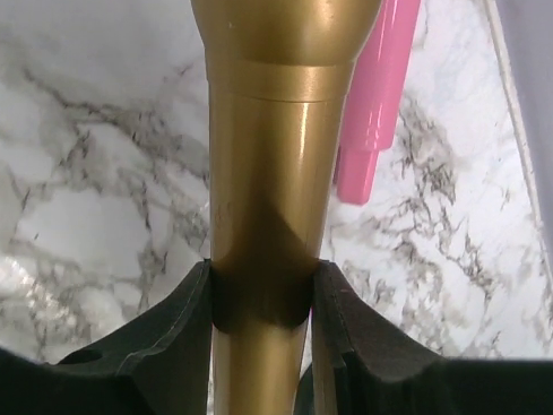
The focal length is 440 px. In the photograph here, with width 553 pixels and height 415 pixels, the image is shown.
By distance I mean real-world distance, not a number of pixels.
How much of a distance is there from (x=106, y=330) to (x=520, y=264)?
0.37 m

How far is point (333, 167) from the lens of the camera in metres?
0.12

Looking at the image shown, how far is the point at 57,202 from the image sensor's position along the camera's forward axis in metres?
0.19

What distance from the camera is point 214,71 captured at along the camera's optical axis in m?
0.10

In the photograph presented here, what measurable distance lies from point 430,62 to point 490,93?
0.07m

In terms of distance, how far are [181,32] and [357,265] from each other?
18.4cm

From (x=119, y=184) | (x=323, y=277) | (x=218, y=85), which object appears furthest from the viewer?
(x=119, y=184)

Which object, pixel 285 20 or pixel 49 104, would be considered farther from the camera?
pixel 49 104

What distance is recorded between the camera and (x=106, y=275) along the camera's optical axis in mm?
213

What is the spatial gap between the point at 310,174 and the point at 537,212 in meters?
0.36

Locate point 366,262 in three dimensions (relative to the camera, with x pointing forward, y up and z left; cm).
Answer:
(30.2, -3.8, -6.2)

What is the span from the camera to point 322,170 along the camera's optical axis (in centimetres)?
11.2

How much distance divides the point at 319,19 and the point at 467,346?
416 mm

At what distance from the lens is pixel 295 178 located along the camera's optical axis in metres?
0.11

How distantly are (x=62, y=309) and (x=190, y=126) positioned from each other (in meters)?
0.10

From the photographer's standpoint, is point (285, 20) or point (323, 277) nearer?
point (285, 20)

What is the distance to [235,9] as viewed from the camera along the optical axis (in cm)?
8.8

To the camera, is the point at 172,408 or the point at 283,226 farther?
the point at 283,226

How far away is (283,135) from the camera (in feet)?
0.33

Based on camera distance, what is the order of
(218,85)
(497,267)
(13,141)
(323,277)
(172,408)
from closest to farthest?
(172,408) < (218,85) < (323,277) < (13,141) < (497,267)

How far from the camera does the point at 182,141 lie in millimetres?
206

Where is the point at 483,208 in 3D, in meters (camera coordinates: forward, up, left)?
(0.346, -0.001, -0.165)

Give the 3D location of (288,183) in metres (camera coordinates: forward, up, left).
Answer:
(0.108, 0.006, -0.003)
